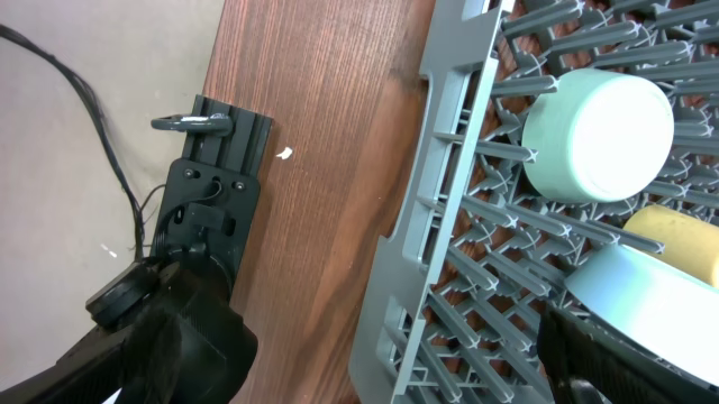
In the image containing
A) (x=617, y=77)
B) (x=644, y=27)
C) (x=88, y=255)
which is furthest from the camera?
(x=644, y=27)

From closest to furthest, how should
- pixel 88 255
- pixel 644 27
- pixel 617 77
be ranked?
pixel 617 77
pixel 88 255
pixel 644 27

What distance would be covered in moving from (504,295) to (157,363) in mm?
353

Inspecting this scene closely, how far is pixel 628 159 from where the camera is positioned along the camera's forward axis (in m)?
0.280

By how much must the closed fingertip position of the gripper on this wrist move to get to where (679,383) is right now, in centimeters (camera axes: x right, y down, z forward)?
(5.4, -0.4, -3.5)

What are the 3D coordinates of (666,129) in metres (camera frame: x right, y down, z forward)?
(0.240, -0.058, 0.282)

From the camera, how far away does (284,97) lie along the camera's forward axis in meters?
0.310

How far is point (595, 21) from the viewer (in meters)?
0.321

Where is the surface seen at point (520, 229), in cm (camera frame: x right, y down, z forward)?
(16.0, 2.6, 36.2)

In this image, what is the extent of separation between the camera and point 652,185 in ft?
1.086

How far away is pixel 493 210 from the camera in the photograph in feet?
0.954

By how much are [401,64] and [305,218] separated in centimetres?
16.4

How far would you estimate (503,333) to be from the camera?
33.0 centimetres

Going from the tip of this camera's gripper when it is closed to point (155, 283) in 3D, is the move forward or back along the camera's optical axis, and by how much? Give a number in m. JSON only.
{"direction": "forward", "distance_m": 0.117}

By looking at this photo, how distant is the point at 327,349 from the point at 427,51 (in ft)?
0.994

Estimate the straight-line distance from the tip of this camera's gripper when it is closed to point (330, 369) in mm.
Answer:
318

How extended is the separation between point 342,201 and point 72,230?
0.746 feet

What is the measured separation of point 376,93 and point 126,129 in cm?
21.0

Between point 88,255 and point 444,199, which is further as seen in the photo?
point 88,255

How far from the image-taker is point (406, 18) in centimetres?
31.7

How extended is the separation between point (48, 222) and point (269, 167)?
183 mm

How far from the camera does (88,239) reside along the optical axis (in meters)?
0.304

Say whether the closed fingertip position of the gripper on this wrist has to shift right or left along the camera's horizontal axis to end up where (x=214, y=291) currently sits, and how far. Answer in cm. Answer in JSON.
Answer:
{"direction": "left", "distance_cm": 10.9}

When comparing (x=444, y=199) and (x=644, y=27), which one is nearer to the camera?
(x=444, y=199)

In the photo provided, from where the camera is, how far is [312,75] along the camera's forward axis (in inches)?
12.26

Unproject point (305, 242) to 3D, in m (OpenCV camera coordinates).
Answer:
(-0.052, 0.037, 0.342)

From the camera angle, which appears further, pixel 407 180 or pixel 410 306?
pixel 407 180
